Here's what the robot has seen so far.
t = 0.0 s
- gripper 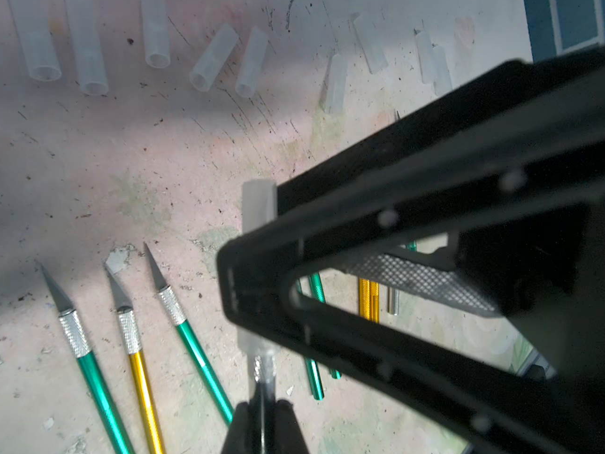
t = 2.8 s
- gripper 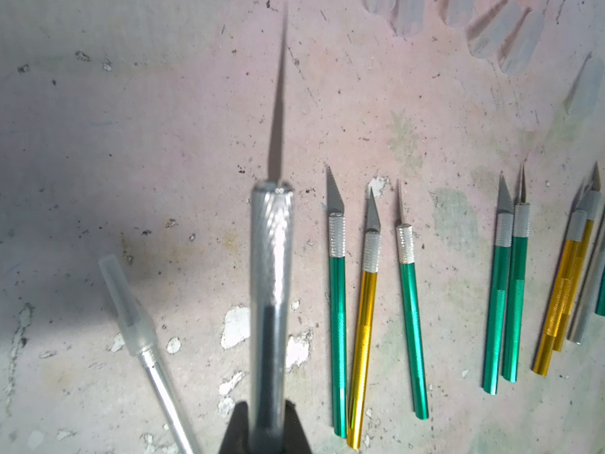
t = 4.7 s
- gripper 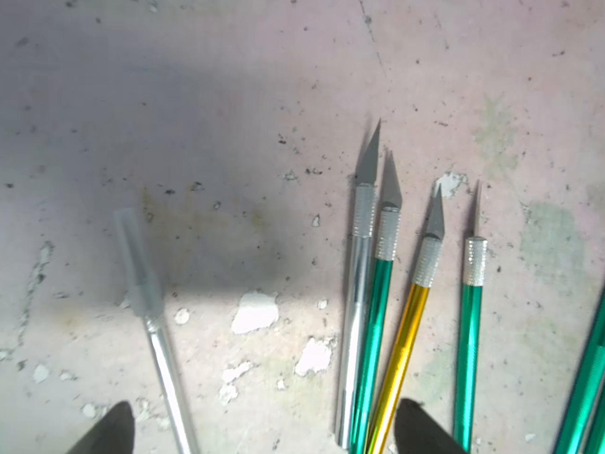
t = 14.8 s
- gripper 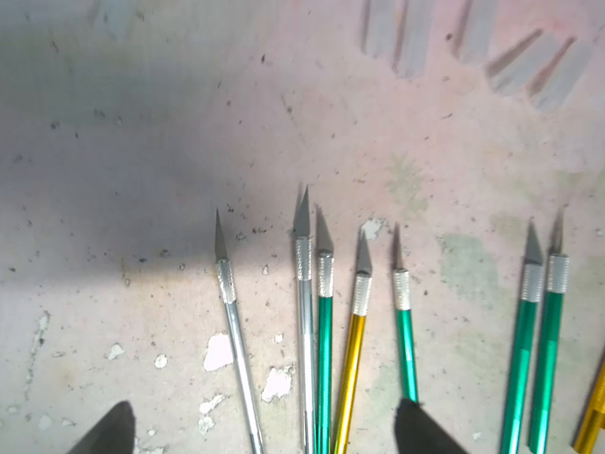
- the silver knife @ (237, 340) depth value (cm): 16.2
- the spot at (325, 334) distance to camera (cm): 16.8
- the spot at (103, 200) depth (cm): 14.1
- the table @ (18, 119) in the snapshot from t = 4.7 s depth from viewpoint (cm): 10.4
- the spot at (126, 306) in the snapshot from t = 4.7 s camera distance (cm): 12.3
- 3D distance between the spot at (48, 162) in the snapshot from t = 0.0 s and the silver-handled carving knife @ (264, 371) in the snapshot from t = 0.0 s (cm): 12.8
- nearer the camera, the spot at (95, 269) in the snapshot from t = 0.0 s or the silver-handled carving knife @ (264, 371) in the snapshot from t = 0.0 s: silver-handled carving knife @ (264, 371) in the snapshot from t = 0.0 s
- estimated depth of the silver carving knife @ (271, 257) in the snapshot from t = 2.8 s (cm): 7.6
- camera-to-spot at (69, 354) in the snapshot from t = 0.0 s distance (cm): 13.4
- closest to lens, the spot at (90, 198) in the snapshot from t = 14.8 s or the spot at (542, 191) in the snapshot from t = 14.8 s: spot at (90, 198) in the snapshot from t = 14.8 s
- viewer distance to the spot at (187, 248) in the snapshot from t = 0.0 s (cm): 16.8
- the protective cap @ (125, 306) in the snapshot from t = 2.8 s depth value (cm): 12.6
